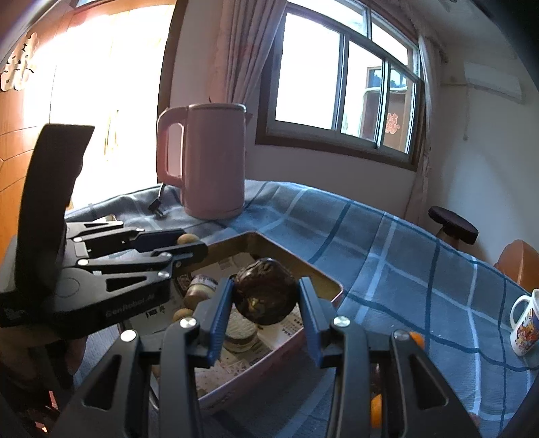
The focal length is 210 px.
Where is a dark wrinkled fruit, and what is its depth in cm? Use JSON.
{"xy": [266, 294], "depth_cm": 10.7}
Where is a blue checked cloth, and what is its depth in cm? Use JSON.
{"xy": [401, 279], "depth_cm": 26.7}
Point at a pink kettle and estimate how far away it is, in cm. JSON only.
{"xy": [210, 181], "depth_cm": 37.7}
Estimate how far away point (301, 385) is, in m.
0.138
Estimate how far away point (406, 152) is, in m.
1.721
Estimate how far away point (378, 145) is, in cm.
151.1
